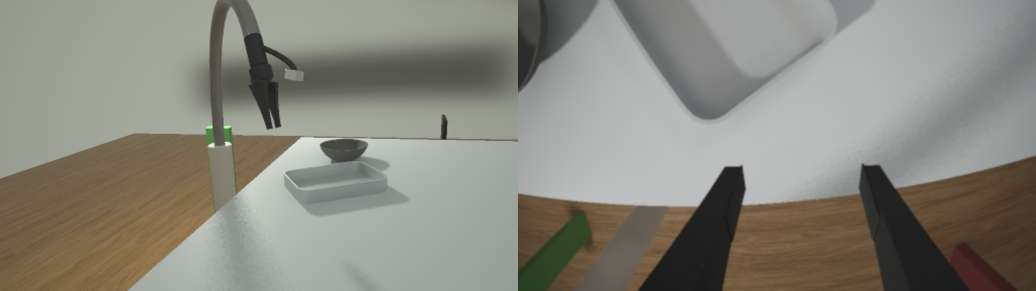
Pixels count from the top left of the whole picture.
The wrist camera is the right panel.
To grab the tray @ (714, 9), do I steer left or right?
Left.

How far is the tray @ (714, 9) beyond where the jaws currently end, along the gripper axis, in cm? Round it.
18 centimetres.

